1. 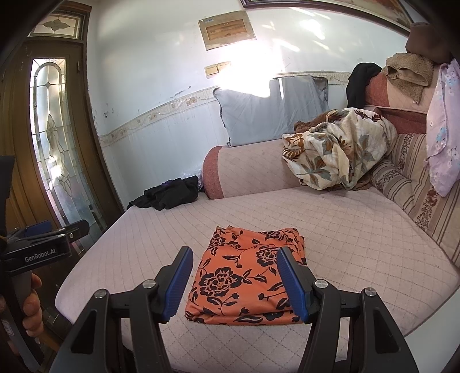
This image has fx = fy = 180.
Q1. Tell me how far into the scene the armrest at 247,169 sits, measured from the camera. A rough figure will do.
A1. Approximately 842 mm.

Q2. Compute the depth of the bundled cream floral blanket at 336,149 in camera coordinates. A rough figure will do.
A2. About 564 mm from the camera.

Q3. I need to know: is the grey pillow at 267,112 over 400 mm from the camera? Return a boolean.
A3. true

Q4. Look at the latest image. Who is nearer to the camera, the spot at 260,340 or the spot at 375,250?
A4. The spot at 260,340 sits closer.

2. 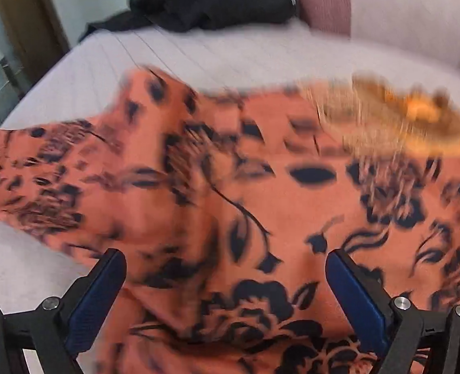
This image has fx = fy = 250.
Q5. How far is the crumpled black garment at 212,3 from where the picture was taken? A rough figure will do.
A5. Roughly 366 mm from the viewpoint.

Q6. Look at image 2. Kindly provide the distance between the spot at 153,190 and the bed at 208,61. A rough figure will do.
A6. roughly 233 mm

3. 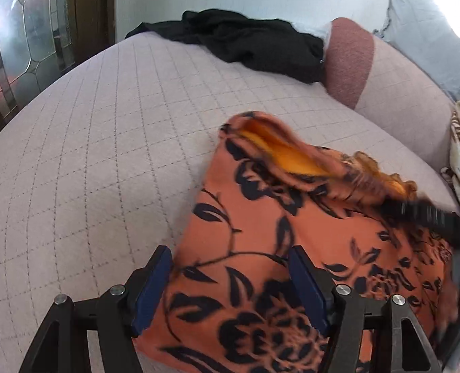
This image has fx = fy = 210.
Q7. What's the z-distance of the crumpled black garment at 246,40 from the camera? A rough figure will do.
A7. The depth is 358 mm.

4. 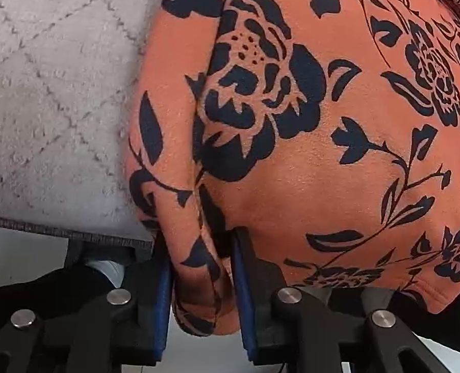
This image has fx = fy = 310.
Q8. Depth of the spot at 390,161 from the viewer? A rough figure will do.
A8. I'd estimate 139 mm.

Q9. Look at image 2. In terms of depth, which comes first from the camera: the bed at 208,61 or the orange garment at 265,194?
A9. The orange garment, by the look of it.

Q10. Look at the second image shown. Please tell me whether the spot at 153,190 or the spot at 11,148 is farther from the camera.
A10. The spot at 11,148 is further.

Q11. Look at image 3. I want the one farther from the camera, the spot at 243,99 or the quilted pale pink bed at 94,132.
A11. It's the spot at 243,99.

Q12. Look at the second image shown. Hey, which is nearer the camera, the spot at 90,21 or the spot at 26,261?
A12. The spot at 26,261 is closest.

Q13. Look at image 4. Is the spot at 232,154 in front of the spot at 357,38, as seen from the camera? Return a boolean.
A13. true

